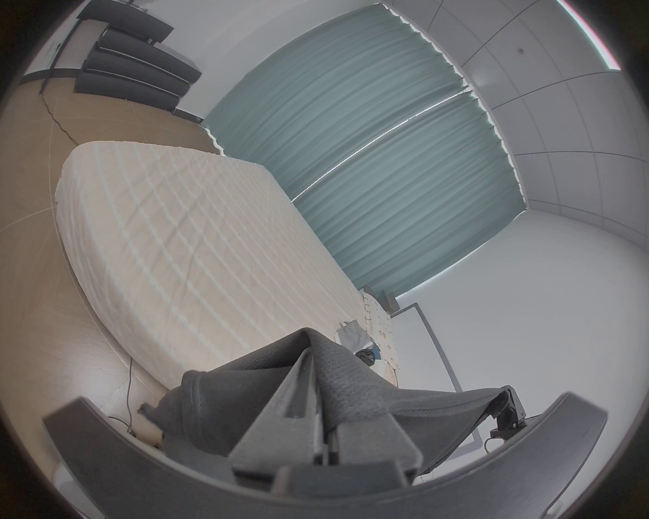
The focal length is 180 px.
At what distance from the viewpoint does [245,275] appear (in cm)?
58.2

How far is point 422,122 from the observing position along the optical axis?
1.397 meters

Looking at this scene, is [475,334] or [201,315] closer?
[201,315]

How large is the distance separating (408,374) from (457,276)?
120.3cm

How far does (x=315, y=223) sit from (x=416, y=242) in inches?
46.31

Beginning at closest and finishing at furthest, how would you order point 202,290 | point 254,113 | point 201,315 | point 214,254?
point 201,315 → point 202,290 → point 214,254 → point 254,113

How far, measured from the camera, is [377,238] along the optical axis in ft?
6.301

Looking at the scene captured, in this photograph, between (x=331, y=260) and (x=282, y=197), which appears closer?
(x=282, y=197)

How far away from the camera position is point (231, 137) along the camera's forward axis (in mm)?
1701

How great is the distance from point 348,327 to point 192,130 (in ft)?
8.415

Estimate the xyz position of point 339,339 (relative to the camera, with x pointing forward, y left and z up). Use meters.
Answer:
(0.844, -0.079, -0.405)

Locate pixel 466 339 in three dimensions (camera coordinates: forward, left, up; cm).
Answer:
(105.6, -110.9, -62.5)

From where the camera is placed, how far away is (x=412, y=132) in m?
1.456

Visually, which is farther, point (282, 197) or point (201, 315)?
point (282, 197)

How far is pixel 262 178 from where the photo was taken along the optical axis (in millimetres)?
1233

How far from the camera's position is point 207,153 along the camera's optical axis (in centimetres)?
71.9

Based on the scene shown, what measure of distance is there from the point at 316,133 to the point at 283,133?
37.0 cm

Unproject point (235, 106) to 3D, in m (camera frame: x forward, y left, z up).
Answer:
(1.544, 1.069, 1.836)

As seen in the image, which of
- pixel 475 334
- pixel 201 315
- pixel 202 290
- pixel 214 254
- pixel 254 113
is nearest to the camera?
pixel 201 315

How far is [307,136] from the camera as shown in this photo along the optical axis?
5.321ft

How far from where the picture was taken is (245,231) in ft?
2.334

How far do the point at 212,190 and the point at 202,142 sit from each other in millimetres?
1678

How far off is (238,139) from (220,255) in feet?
6.437
